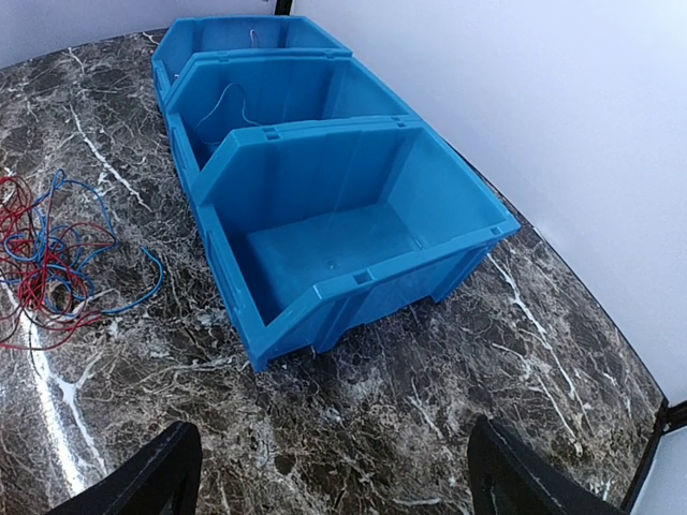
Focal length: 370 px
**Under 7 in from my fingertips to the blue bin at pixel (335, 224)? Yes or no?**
No.

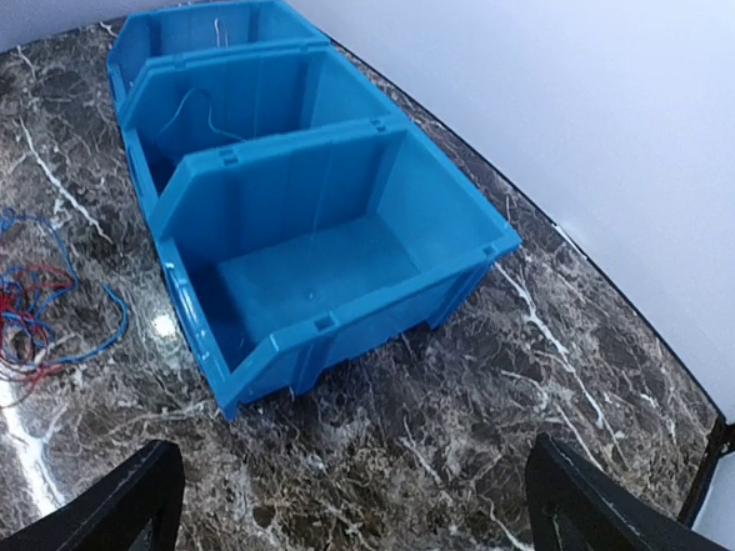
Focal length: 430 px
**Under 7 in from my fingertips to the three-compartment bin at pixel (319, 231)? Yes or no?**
No.

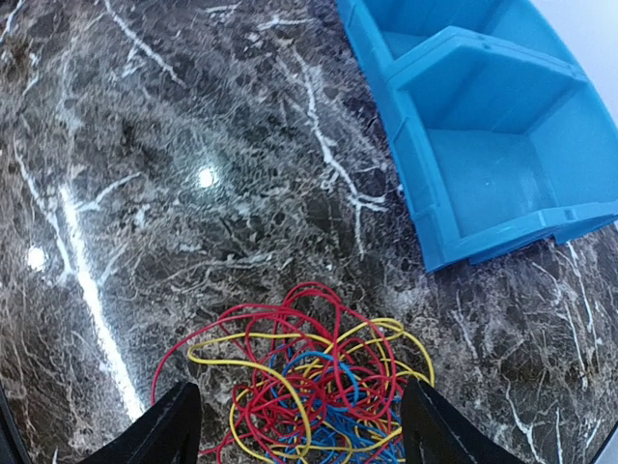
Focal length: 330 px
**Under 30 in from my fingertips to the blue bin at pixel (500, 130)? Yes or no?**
Yes.

